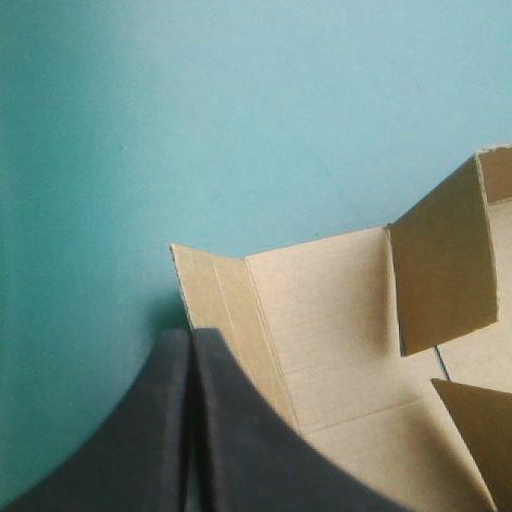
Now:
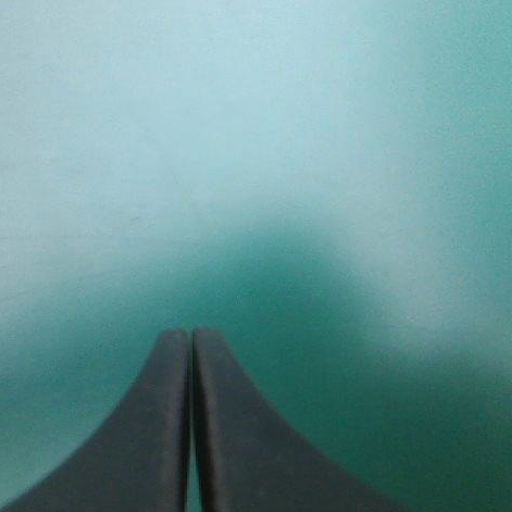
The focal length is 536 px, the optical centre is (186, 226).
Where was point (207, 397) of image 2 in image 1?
on the gripper
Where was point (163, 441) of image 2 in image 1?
on the gripper
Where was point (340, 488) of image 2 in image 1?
on the gripper
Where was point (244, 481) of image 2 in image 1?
on the gripper
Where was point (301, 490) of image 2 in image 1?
on the gripper
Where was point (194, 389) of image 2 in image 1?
on the gripper
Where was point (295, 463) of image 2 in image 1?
on the gripper
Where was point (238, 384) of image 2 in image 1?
on the gripper
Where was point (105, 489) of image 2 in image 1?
on the gripper
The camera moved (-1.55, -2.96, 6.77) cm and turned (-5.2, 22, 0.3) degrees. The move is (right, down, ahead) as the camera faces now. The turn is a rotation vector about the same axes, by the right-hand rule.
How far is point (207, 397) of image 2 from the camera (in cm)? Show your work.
Same point in image 1: it moves with the camera, so can't triangulate
Depth by eye ~ 8.8 cm
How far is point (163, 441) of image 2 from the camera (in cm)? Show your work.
Same point in image 1: it moves with the camera, so can't triangulate
Depth by eye ~ 7.5 cm
